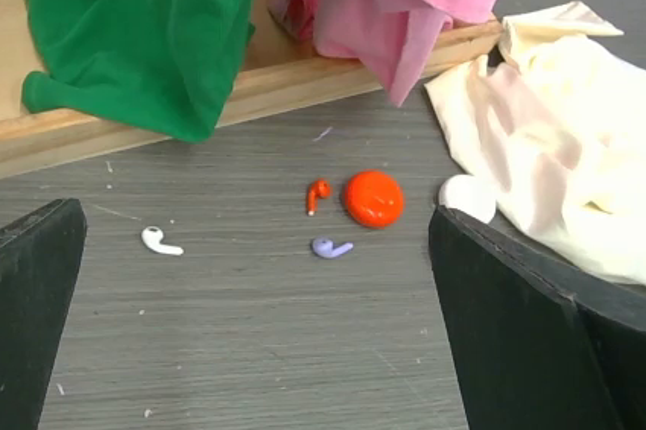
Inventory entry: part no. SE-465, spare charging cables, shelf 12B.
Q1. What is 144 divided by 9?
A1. 144 divided by 9 is 16.

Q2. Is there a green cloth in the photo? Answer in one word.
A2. Yes

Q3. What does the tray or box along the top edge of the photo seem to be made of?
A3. It seems to be made of light-coloured wood.

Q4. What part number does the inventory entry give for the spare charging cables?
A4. SE-465

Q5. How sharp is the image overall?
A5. The image is a little soft, though the objects are still easy to make out.

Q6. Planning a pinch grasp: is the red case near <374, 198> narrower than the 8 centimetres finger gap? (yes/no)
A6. Yes

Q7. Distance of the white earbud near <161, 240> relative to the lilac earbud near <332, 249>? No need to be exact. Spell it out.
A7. Thirteen centimetres

